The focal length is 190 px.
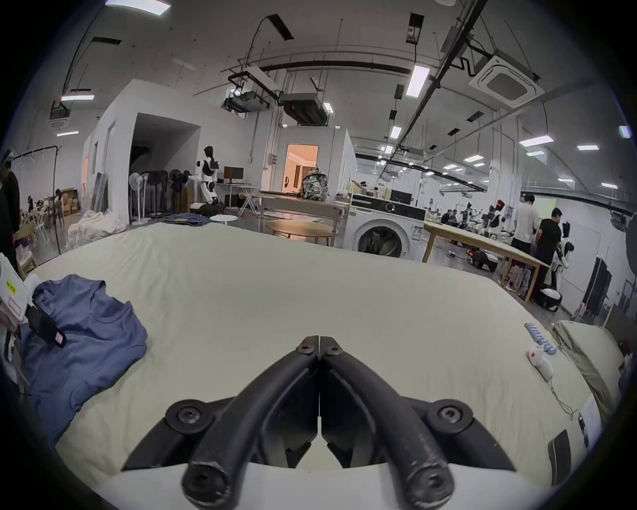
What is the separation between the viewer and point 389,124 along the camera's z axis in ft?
22.50

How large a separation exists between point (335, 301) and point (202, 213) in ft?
12.09

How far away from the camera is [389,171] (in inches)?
291.03

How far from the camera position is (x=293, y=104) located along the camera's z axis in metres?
4.19

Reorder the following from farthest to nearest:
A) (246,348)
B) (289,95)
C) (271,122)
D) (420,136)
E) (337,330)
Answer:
1. (420,136)
2. (271,122)
3. (289,95)
4. (337,330)
5. (246,348)

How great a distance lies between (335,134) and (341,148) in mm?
534

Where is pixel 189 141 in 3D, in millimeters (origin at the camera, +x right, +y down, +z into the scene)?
(-3453, -3030, 3682)

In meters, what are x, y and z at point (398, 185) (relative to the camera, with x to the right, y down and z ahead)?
(3.494, -3.056, 7.426)

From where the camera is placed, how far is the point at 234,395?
198 mm

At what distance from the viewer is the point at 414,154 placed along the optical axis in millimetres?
6927

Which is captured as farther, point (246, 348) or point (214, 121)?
point (214, 121)

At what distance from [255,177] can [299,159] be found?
188.8 centimetres

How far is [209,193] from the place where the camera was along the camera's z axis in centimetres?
327.0

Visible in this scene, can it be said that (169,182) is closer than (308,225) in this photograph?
No

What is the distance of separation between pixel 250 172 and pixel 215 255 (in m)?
6.01

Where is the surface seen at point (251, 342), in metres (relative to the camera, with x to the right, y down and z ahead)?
(-0.121, 0.158, 0.303)

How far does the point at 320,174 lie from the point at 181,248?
1332 millimetres

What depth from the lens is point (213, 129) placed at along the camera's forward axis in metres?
3.95

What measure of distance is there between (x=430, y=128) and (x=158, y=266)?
33.717 ft

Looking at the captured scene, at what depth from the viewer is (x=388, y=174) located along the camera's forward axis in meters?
7.45

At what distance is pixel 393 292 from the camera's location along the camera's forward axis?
56.1 centimetres

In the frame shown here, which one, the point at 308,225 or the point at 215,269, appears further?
the point at 308,225

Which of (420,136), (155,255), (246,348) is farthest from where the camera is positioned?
(420,136)
